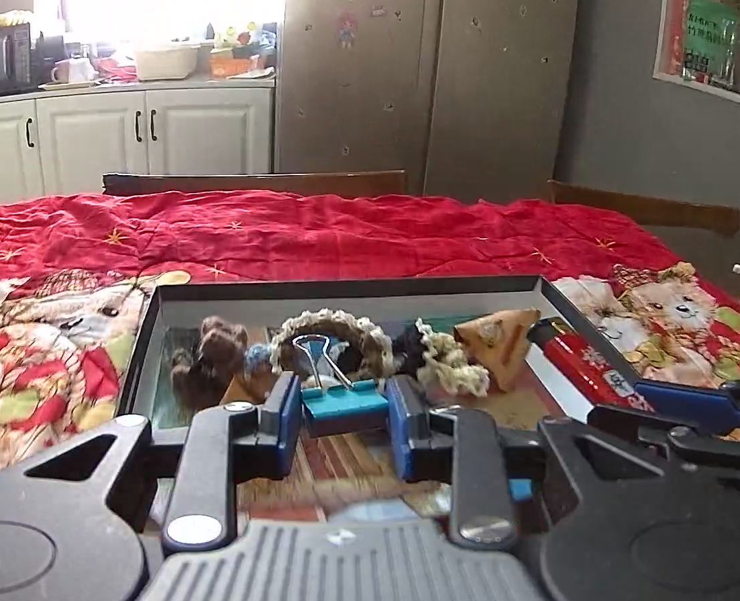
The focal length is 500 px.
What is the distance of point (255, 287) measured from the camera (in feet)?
1.198

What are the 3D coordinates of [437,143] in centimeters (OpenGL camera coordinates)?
(20.6, 47.3, -145.0)

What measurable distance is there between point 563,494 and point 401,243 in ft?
1.532

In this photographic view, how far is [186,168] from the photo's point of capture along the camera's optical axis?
5.541 ft

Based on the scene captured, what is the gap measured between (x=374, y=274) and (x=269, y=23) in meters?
1.655

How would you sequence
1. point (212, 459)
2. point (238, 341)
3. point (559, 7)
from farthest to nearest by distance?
1. point (559, 7)
2. point (238, 341)
3. point (212, 459)

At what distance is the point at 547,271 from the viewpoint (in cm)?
51.2

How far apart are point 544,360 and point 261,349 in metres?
0.211

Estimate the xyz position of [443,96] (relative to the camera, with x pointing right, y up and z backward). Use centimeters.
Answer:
(22.4, 60.0, -138.1)

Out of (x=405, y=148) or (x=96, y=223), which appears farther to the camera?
(x=405, y=148)

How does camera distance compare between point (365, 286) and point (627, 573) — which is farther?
point (365, 286)

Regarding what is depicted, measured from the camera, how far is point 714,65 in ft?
3.112

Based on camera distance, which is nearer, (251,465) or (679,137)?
(251,465)

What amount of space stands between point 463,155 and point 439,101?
189 mm

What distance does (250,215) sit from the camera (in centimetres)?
55.1

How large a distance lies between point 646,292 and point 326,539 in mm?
526

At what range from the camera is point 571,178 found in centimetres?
157.1

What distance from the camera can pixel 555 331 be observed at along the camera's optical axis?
0.728ft

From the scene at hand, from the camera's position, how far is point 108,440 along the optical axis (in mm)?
85

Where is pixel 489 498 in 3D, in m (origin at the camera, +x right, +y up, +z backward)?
(0.019, -0.031, -0.072)

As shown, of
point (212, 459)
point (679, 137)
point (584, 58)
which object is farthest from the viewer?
point (584, 58)

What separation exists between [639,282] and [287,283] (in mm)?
392

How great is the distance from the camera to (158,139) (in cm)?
161.4
